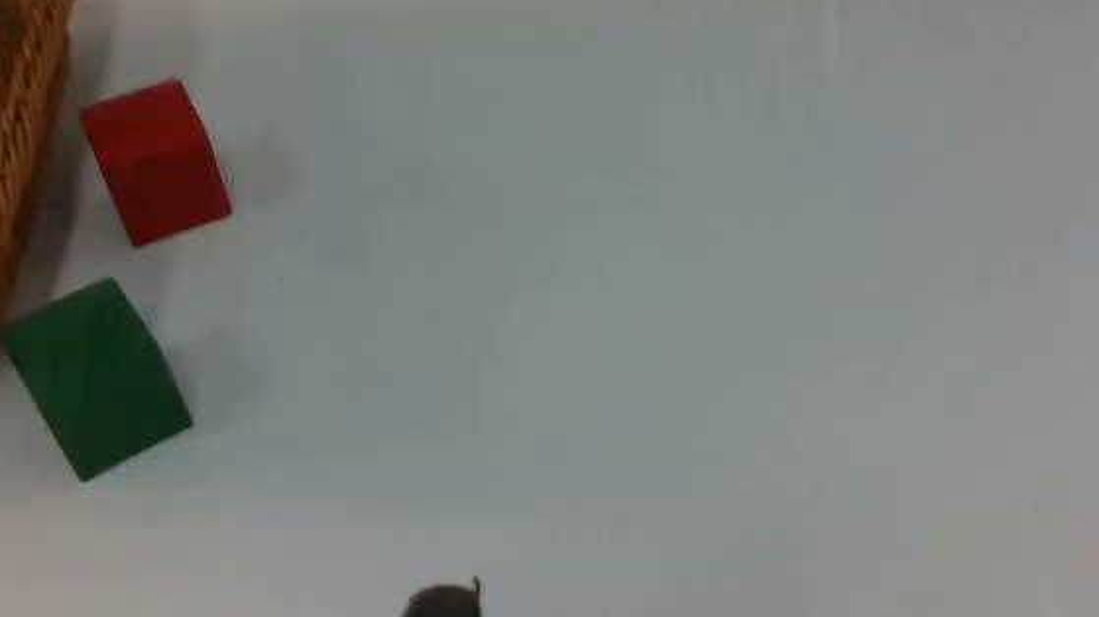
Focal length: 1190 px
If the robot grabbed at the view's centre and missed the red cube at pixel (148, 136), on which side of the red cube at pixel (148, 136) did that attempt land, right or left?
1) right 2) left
1
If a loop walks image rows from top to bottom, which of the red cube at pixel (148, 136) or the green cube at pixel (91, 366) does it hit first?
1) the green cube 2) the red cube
2
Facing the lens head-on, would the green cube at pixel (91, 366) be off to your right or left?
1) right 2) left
1
